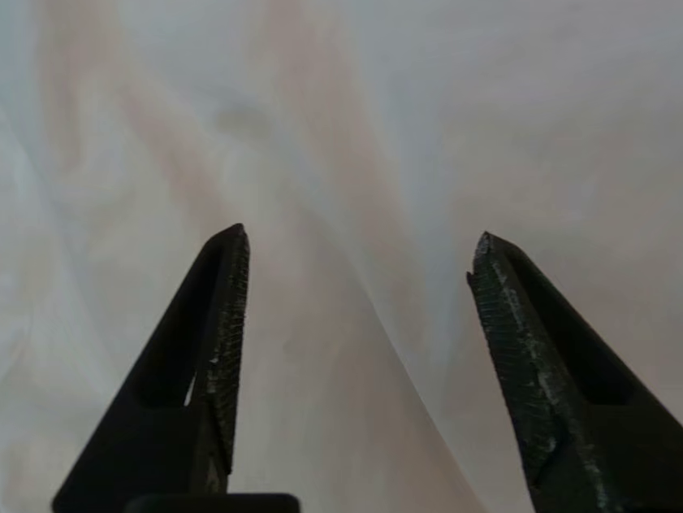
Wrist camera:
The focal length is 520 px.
[request] Guess how far the surface at 61,458 is from the lens. Use m. Just the number.
[reply] 0.223
[request] How far away does the surface at 190,30 sit from the point where this was shot in m? Just the number.
[reply] 0.307
[request] What distance separates the surface at 542,189 from the camera in m? Just the number.
[reply] 0.244
[request] The surface at 522,199 — depth in m? Just the number.
[reply] 0.244
[request] Tell me how far into the scene the surface at 180,67 sits, measured from the camera. Use m. Just the number.
[reply] 0.307
[request] How far does the surface at 304,152 lie from the point of view of this shot in m? Just the number.
[reply] 0.276
[request] need distance the surface at 61,458 to the surface at 180,67
Use m. Just the number.
[reply] 0.218
[request] Please give distance of the surface at 542,189 from the surface at 522,199. Use m. Just the number.
[reply] 0.010
